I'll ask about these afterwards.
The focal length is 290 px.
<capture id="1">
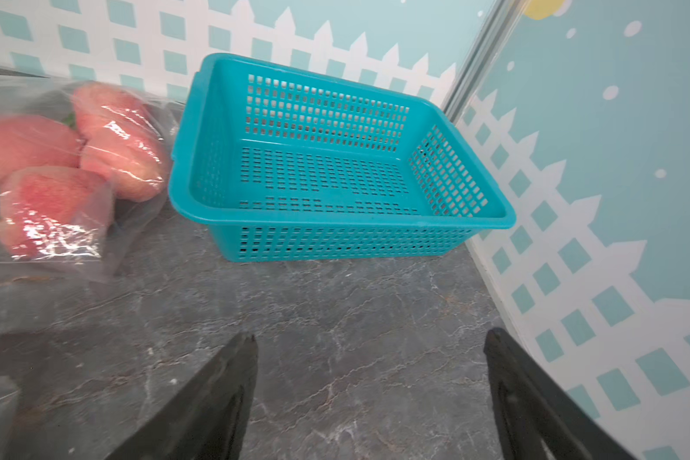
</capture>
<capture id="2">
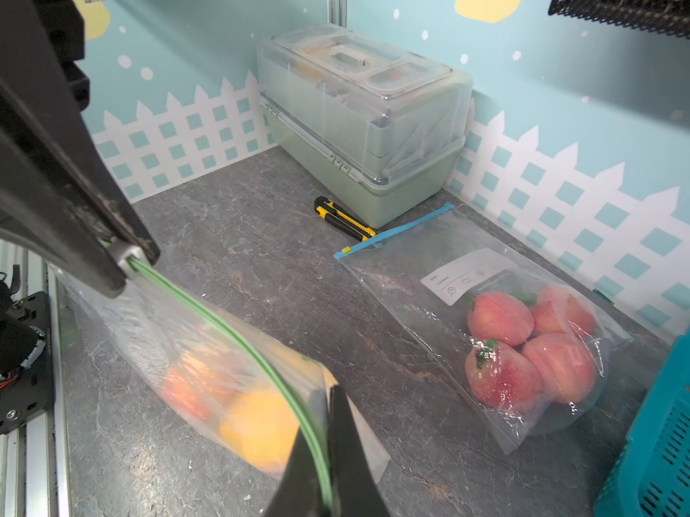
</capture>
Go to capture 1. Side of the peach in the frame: left.
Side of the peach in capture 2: right.
